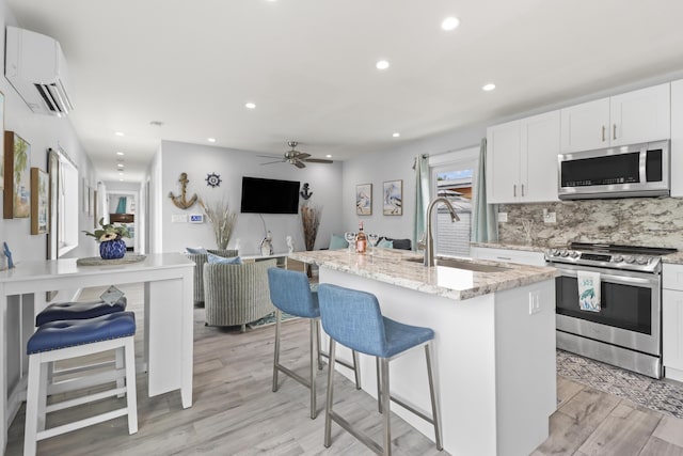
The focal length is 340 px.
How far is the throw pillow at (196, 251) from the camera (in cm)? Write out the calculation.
Edge pixels: (186, 250), (207, 251)
Actual size ≈ 30.2 cm
Apparent size = √((207 - 186)² + (251 - 250)²) = 21 px
Depth = focal length × actual size / apparent size = 340 × 30.2 / 21 = 489.0 cm
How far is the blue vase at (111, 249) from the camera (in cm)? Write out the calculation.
Edge pixels: (99, 249), (126, 249)
Actual size ≈ 18.1 cm
Apparent size = 126 - 99 = 27 px
Depth = focal length × actual size / apparent size = 340 × 18.1 / 27 = 227.9 cm
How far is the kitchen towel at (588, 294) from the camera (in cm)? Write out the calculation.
Edge pixels: (588, 271), (588, 311)
Actual size ≈ 34.4 cm
Apparent size = 311 - 271 = 40 px
Depth = focal length × actual size / apparent size = 340 × 34.4 / 40 = 292.4 cm
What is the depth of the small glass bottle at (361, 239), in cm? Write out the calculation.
Edge pixels: (361, 221), (361, 253)
Actual size ≈ 24.9 cm
Apparent size = 253 - 221 = 32 px
Depth = focal length × actual size / apparent size = 340 × 24.9 / 32 = 264.6 cm
